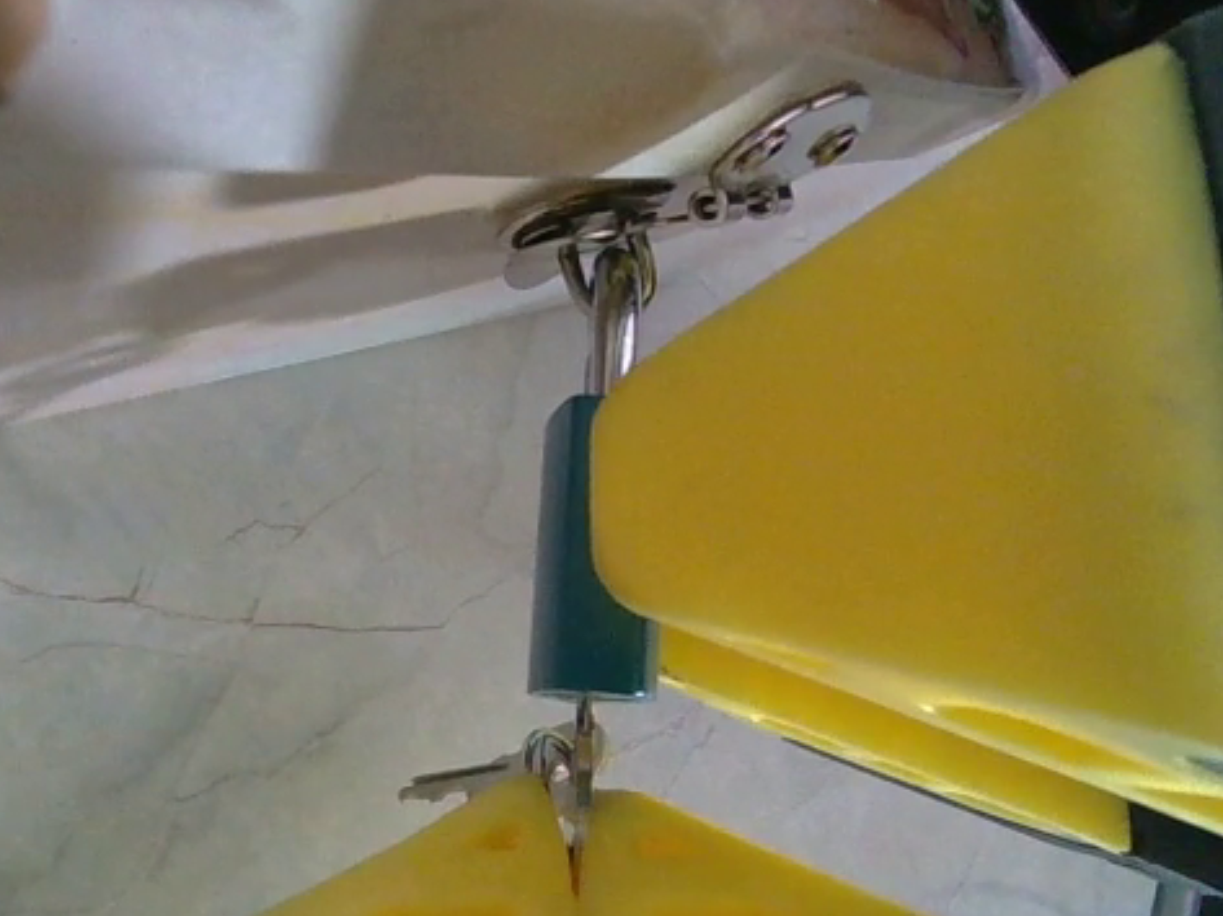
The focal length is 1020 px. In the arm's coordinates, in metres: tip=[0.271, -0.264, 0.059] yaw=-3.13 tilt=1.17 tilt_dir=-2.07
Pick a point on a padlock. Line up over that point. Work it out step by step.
Padlock: at (567, 565)
Where the gripper would land: (578, 848)
Gap right in the image ≈ -0.010 m
Gap up in the image ≈ 0.023 m
Image right, in the arm's axes = (cos(yaw), sin(yaw)) = (cos(-3.13), sin(-3.13)) = (-1.000, -0.012)
Image up, in the arm's axes = (-sin(yaw), cos(yaw)) = (0.012, -1.000)
Move = gap right * image right + gap up * image up = -0.010 * (-1.000, -0.012) + 0.023 * (0.012, -1.000) = (0.010, -0.023) m
Goal = tip + move = (0.271, -0.264) + (0.010, -0.023) = (0.281, -0.287) m
Length of the move = sqrt(0.010^2 + (-0.023)^2) = 0.025 m
Lined up to begin with (within 0.02 m)? 0.025 >= 0.02, so no
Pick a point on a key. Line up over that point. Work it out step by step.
Key: at (570, 777)
Where the gripper would land: (578, 848)
Gap right in the image ≈ -0.004 m
Gap up in the image ≈ 0.006 m
Image right, in the arm's axes = (cos(yaw), sin(yaw)) = (cos(-3.13), sin(-3.13)) = (-1.000, -0.012)
Image up, in the arm's axes = (-sin(yaw), cos(yaw)) = (0.012, -1.000)
Move = gap right * image right + gap up * image up = -0.004 * (-1.000, -0.012) + 0.006 * (0.012, -1.000) = (0.004, -0.006) m
Goal = tip + move = (0.271, -0.264) + (0.004, -0.006) = (0.275, -0.270) m
Length of the move = sqrt(0.004^2 + (-0.006)^2) = 0.007 m
Lined up to begin with (within 0.02 m)? 0.007 < 0.02, so yes
